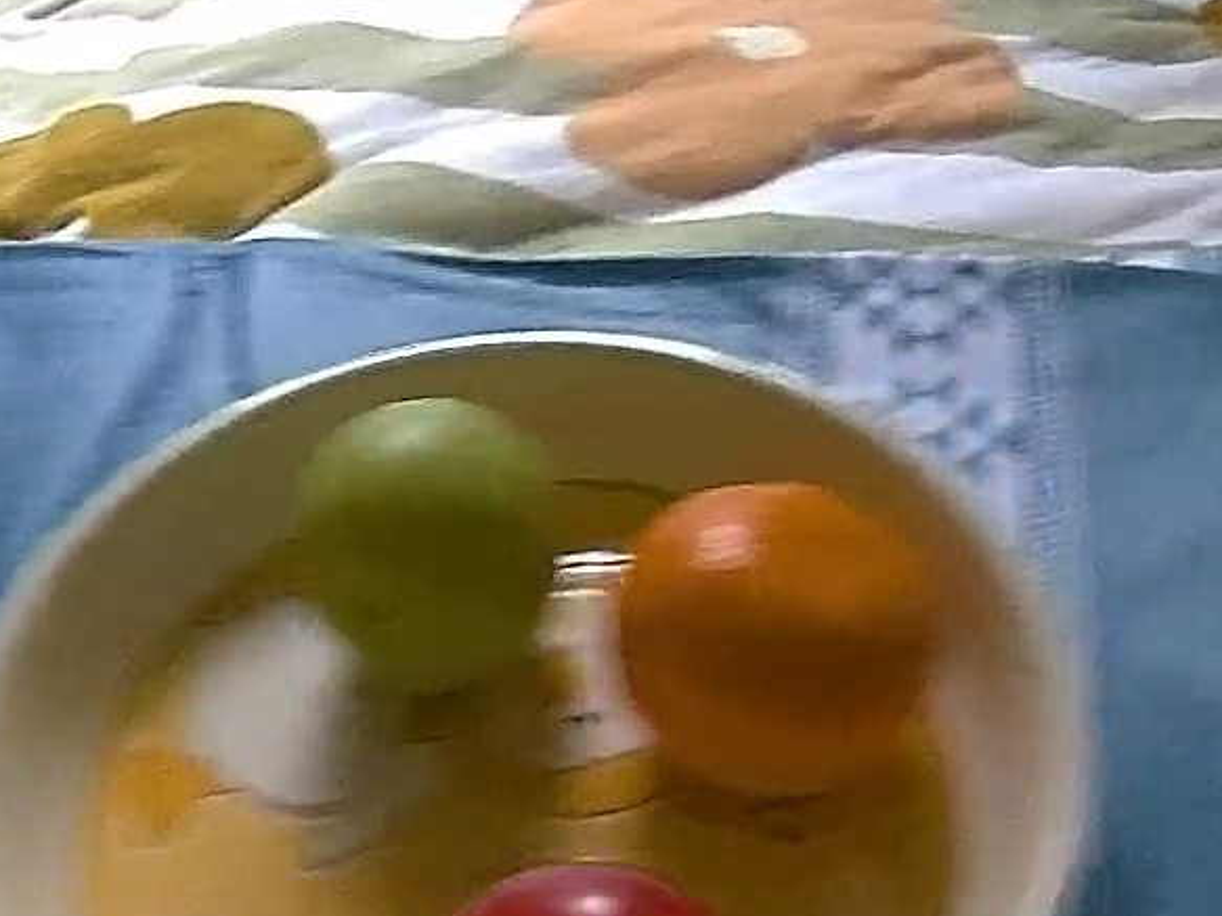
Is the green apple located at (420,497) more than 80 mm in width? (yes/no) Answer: no
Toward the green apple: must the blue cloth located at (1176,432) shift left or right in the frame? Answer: left
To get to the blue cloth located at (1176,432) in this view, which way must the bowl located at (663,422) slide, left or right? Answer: right
